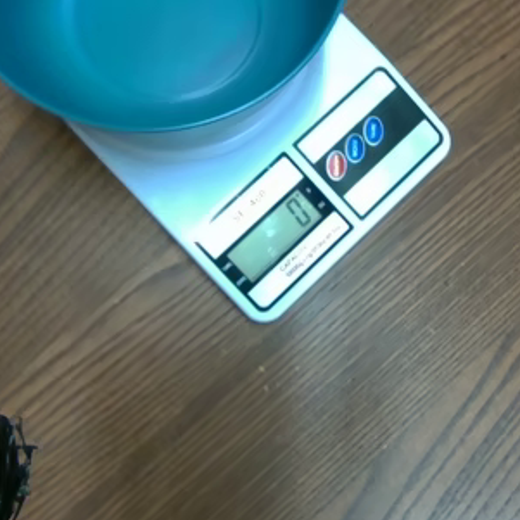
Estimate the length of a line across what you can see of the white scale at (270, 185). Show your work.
True span ≈ 15.2 cm
Edge pixels: (167, 228), (369, 40)
Span in the image = √((369 − 167)² + (228 − 40)²) = 276 px
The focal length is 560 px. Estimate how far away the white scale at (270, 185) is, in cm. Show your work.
Distance from the camera = focal length × true span / span in the image = 560 × 15.2 / 276 = 30.8 cm
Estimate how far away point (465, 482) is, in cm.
30.9
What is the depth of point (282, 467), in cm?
30.3
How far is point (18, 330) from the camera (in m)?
0.30
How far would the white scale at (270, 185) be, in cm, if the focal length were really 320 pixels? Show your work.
Distance from the camera = focal length × true span / span in the image = 320 × 15.2 / 276 = 17.6 cm
